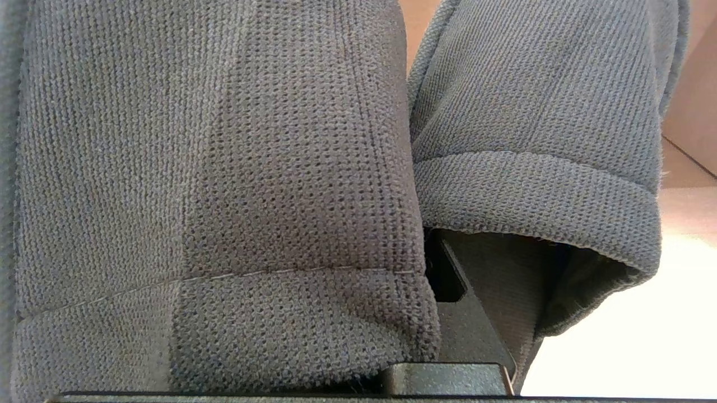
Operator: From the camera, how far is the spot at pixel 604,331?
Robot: About 0.804 meters from the camera.
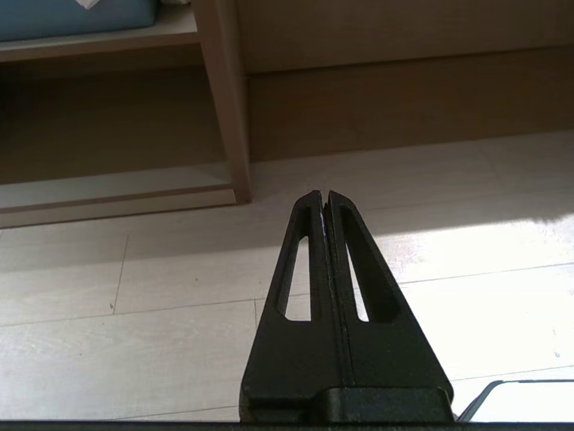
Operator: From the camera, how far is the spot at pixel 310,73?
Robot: About 1.235 meters from the camera.
